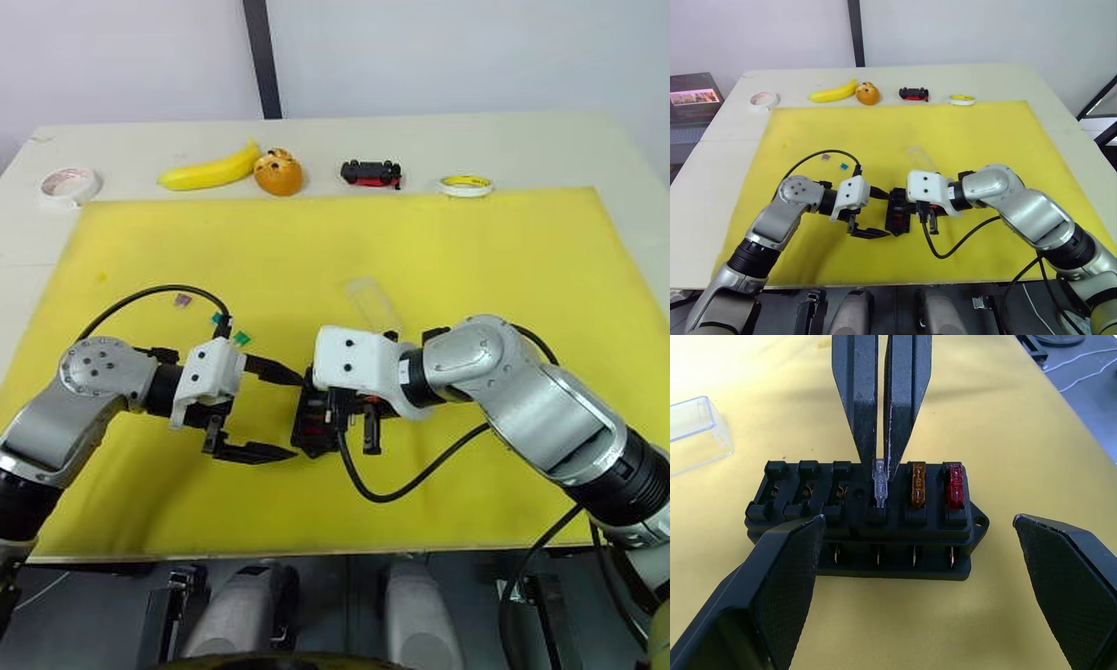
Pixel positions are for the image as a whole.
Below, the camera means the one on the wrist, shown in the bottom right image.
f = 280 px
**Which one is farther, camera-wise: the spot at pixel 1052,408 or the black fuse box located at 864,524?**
the spot at pixel 1052,408

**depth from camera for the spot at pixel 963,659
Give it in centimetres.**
10 cm

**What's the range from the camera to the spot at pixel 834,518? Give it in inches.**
4 in

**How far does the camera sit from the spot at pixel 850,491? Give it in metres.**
0.12 m

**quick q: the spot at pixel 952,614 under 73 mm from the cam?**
no

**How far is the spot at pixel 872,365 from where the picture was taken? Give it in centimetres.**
9 cm

